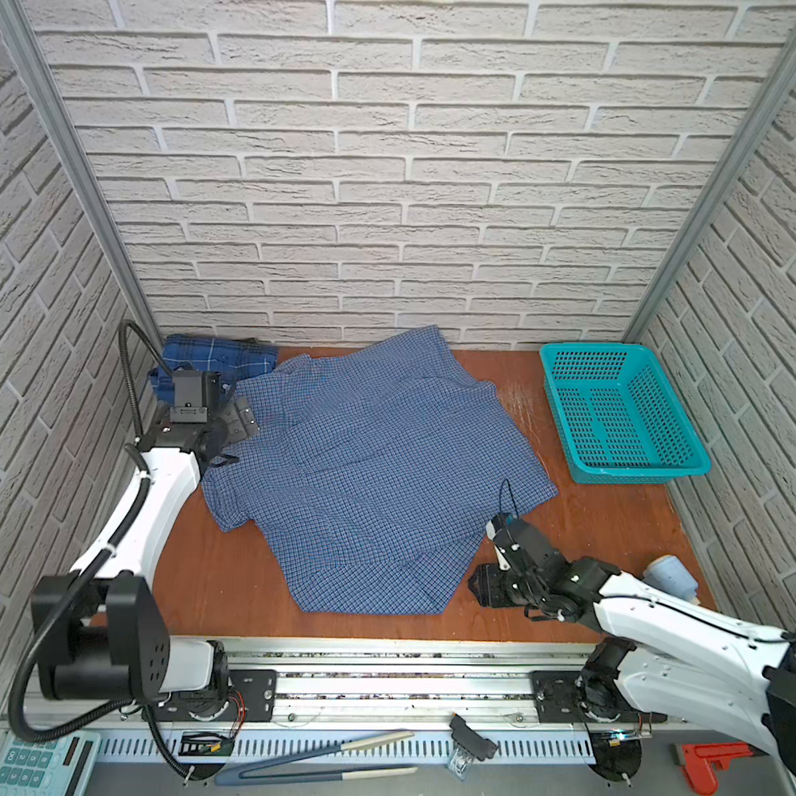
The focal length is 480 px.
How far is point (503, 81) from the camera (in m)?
0.805
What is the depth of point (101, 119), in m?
0.845
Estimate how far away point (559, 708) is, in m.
0.744
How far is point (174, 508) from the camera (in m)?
0.536
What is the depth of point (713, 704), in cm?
52.9
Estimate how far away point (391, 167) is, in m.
0.917
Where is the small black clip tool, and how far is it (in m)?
(483, 748), 0.705 m
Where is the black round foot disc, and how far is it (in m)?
(616, 761), 0.717 m
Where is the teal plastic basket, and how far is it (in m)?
(617, 418), 1.127 m
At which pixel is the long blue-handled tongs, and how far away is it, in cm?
(236, 777), 67.7 cm
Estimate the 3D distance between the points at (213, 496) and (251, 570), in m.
0.176
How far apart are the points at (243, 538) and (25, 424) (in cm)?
41.2
